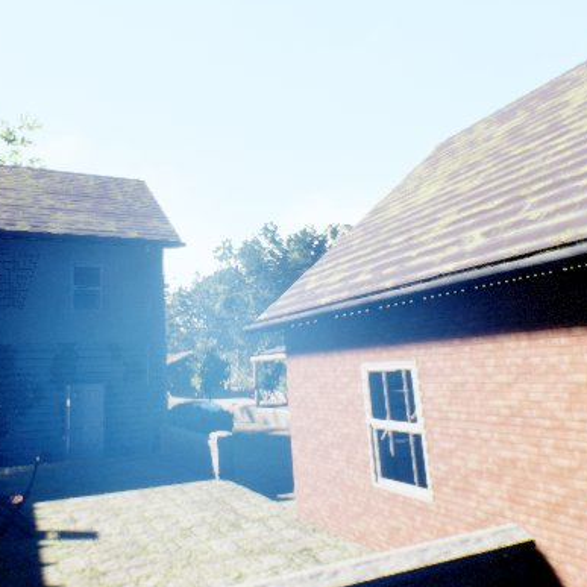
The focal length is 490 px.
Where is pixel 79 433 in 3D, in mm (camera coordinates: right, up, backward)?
(-6483, -4212, -14028)

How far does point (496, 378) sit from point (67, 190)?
17.6 metres

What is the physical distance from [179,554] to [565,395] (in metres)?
5.04

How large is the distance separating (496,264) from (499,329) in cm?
68

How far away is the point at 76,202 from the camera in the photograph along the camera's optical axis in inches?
677

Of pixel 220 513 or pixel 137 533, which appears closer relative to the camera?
pixel 137 533

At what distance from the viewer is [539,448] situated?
489cm

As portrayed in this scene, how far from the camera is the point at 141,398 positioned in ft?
50.3

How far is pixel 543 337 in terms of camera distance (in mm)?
4854

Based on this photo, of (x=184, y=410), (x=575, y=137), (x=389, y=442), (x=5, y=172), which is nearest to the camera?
(x=575, y=137)

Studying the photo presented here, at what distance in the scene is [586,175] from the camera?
17.4ft

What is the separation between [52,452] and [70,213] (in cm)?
802

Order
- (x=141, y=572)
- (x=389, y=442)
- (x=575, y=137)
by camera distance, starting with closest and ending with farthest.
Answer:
(x=141, y=572) → (x=575, y=137) → (x=389, y=442)

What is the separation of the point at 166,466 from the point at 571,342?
427 inches

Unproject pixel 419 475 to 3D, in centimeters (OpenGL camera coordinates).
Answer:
(227, -340, -978)

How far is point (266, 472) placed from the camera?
565 inches

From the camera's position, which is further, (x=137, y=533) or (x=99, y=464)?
(x=99, y=464)

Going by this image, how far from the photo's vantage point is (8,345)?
531 inches

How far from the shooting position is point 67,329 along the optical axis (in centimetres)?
1443

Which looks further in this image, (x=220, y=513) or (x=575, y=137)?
(x=220, y=513)

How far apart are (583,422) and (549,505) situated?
0.85 metres

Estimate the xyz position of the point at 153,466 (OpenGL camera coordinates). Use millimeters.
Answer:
(-3794, -4630, -12816)

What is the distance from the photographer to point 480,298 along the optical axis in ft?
17.8
